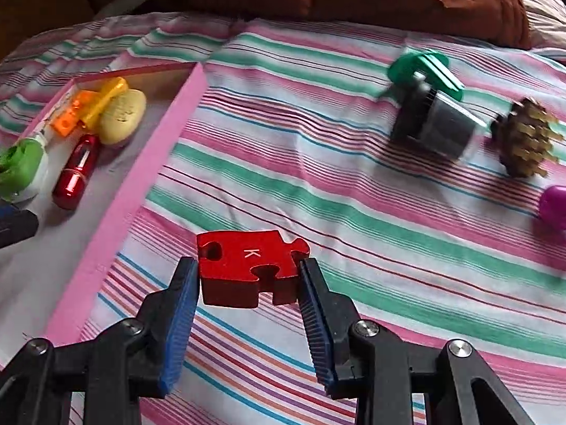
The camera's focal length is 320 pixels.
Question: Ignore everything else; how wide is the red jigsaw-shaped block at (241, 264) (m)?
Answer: 0.036 meters

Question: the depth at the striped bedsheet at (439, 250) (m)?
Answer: 0.171 meters

